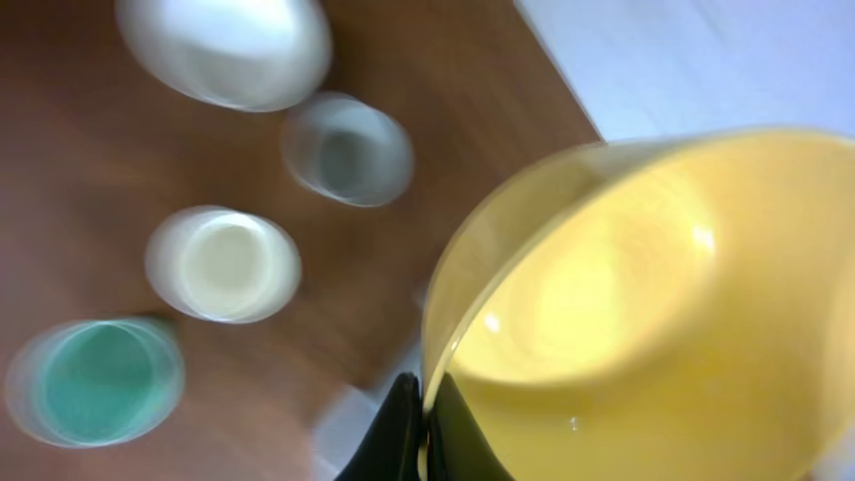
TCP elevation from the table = 12.7 in
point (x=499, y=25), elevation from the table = 0.0 in
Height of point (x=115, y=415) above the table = 2.5 in
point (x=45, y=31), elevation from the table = 0.0 in
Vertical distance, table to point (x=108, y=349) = 1.7 in
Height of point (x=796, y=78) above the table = 8.2 in
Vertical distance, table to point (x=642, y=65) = 3.7 in
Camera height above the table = 16.1 in
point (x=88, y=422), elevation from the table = 2.9 in
